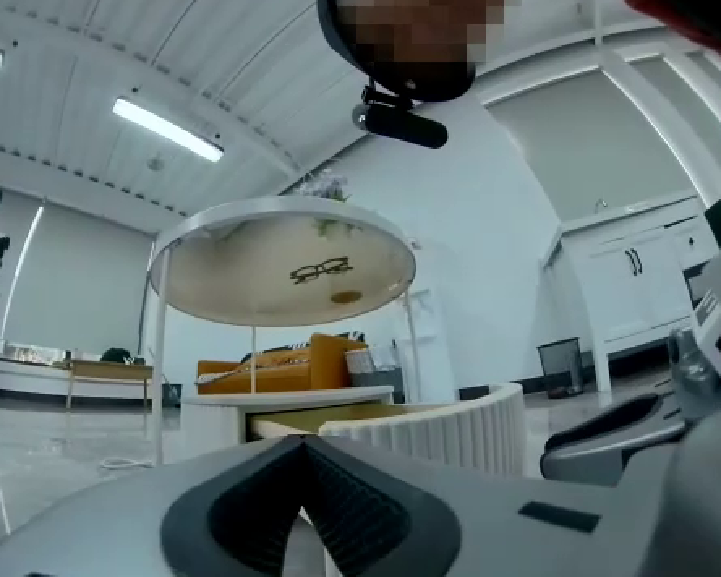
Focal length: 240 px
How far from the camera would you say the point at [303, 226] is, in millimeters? Roughly 347 millimeters
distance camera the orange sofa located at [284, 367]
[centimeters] Roughly 151.5 centimeters
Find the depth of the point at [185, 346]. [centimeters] Roughly 267.3 centimeters
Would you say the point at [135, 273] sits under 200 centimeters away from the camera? No
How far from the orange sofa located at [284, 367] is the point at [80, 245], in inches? Roughly 124.7 inches
